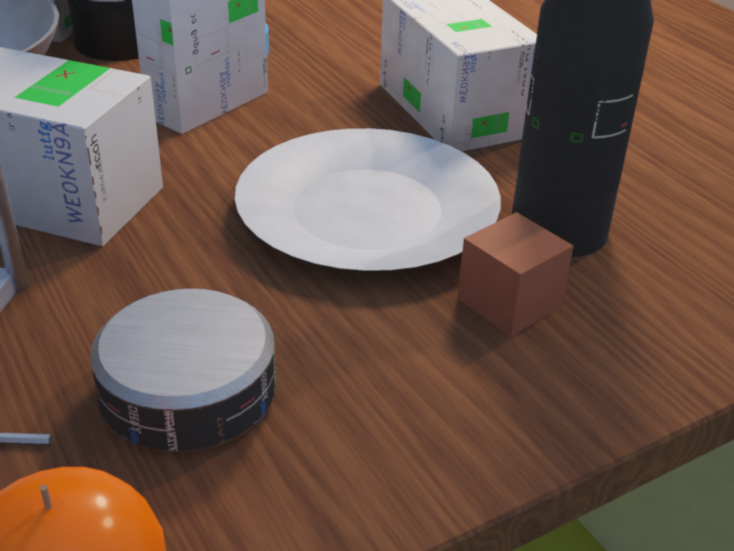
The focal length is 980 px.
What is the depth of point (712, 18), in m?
0.887
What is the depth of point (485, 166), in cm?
66.2
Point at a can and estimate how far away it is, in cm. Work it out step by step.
Pixel: (184, 370)
Edge pixels: (94, 385), (275, 355)
Span in the image = √((275 − 94)² + (385 − 355)²) = 183 px
Actual span ≈ 8.2 cm
Depth = focal length × actual span ÷ span in the image = 980 × 8.2 ÷ 183 = 43.9 cm
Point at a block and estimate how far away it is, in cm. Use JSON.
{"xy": [514, 272], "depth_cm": 49.8}
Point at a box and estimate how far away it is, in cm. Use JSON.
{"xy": [458, 69], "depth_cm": 63.6}
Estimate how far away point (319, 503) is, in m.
0.425
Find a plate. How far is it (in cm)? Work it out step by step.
Pixel: (366, 199)
Edge pixels: (235, 199), (499, 199)
Span in the image = 499 − 235 = 264 px
Actual span ≈ 16.2 cm
Depth = focal length × actual span ÷ span in the image = 980 × 16.2 ÷ 264 = 60.1 cm
